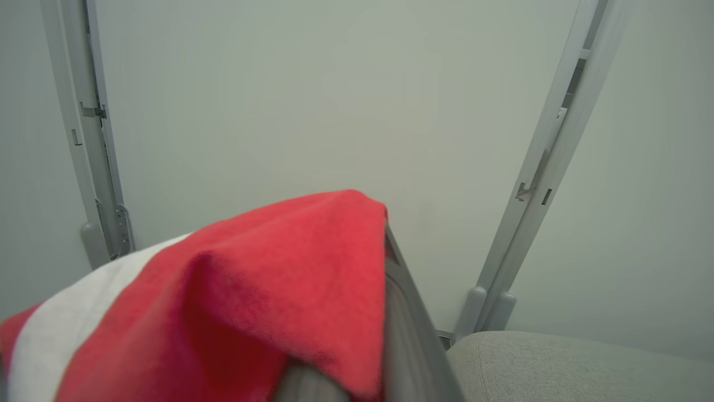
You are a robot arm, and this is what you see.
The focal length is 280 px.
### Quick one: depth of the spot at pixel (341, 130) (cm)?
59.0 cm

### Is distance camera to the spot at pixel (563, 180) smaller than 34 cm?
no

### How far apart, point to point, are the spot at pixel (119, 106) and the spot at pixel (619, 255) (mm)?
1188 mm

